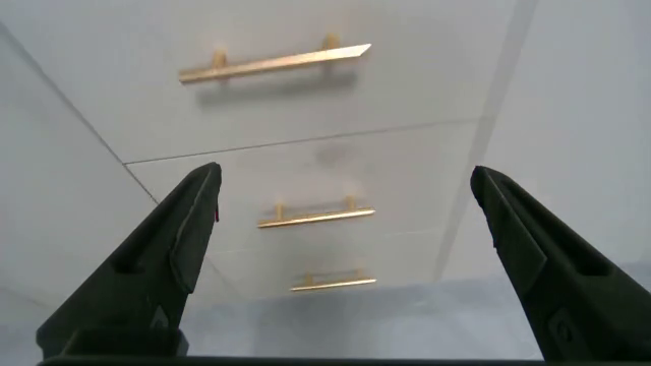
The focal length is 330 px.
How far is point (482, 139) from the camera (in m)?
0.368
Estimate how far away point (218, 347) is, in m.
0.796
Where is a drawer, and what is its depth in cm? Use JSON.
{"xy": [112, 49], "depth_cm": 25.6}
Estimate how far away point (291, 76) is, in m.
0.288
